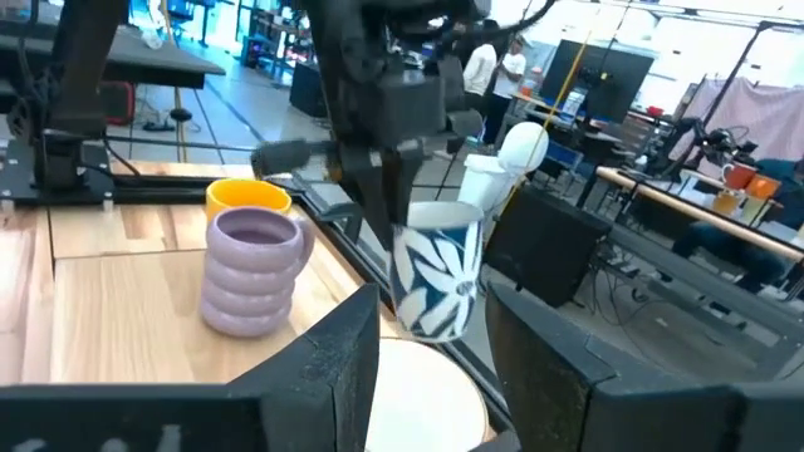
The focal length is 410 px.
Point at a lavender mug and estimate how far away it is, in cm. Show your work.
Location: (255, 295)
Opposite edges: (231, 334), (268, 210)
Apparent span = √((268 − 231)² + (334 − 210)²) = 129 px
Physical span ≈ 12.3 cm
Distance from the camera = focal length × physical span / apparent span = 410 × 12.3 / 129 = 39.1 cm
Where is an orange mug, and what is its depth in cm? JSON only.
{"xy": [763, 186], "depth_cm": 202.4}
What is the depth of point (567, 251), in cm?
236.7
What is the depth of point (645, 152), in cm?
290.7
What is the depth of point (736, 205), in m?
2.14
